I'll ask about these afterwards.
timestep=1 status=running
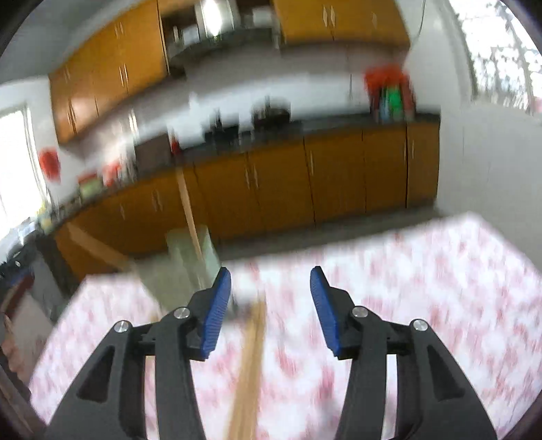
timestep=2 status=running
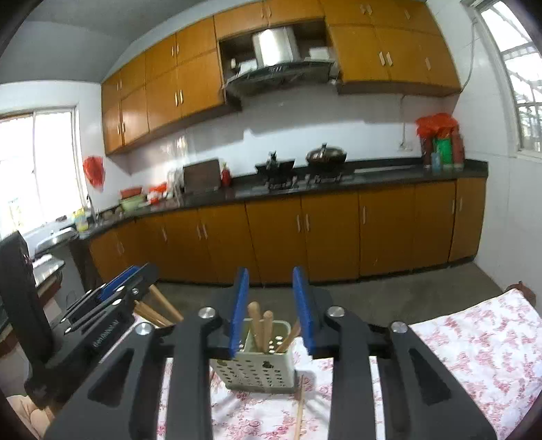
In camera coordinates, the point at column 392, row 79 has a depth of 1.1 meters.
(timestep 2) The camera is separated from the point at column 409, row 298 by 1.2 meters.
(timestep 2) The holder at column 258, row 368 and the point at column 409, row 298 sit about 1.4 meters from each other.
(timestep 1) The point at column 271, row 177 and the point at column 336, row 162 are 0.5 meters apart.
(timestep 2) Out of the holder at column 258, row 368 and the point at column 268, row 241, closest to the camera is the holder at column 258, row 368.
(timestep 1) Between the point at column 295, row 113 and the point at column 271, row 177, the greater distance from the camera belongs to the point at column 295, row 113.
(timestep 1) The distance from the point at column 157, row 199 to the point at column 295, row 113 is 1.4 meters.
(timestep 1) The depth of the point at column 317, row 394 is 0.2 meters.
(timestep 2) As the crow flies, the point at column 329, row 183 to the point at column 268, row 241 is 0.6 meters.
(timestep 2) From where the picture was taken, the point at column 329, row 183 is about 1.4 meters away.
